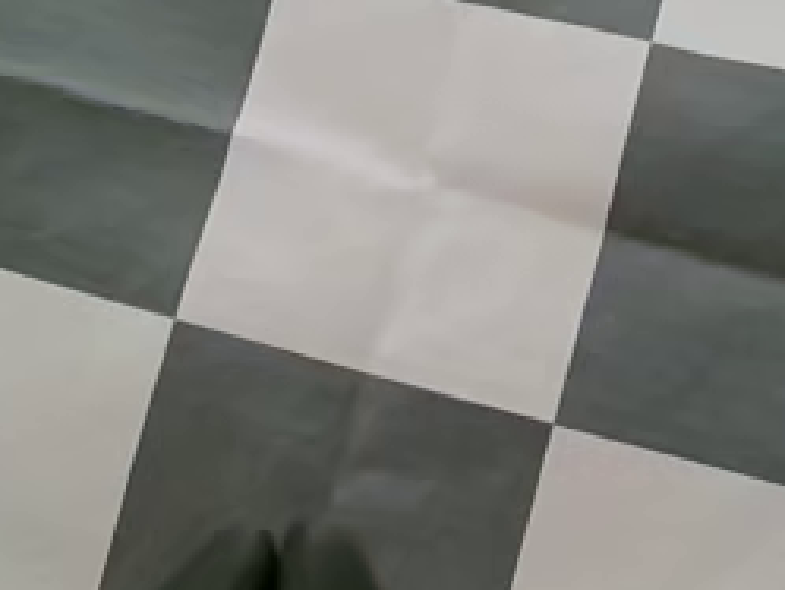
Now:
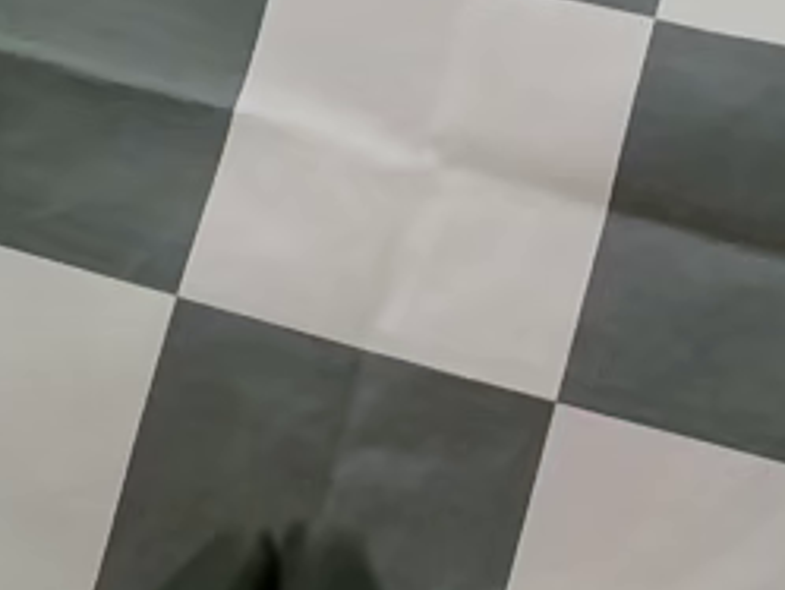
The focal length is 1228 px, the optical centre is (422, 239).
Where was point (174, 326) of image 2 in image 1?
[173, 349]
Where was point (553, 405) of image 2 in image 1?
[550, 427]
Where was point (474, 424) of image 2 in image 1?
[472, 446]
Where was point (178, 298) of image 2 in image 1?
[176, 320]
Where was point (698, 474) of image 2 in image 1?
[695, 497]
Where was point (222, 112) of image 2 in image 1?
[220, 135]
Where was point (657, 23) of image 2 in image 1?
[653, 47]
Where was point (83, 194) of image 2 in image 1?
[82, 216]
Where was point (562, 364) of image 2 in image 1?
[559, 386]
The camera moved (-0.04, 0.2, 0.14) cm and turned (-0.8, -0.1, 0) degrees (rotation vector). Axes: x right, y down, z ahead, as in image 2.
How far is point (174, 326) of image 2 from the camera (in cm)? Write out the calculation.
Match in image 1: (173, 349)
Lens distortion: small
Corrected for the turn = (173, 349) rotated by (0.8, 0.1, 0) degrees = (176, 332)
Parallax in y = 332 - 326 = 6 px, too small to triangulate
Depth ≈ 48.8 cm
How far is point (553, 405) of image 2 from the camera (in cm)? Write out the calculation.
Match in image 1: (550, 427)
Lens distortion: small
Corrected for the turn = (550, 427) rotated by (0.8, 0.1, 0) degrees = (552, 410)
Parallax in y = 410 - 405 = 5 px, too small to triangulate
Depth ≈ 47.5 cm
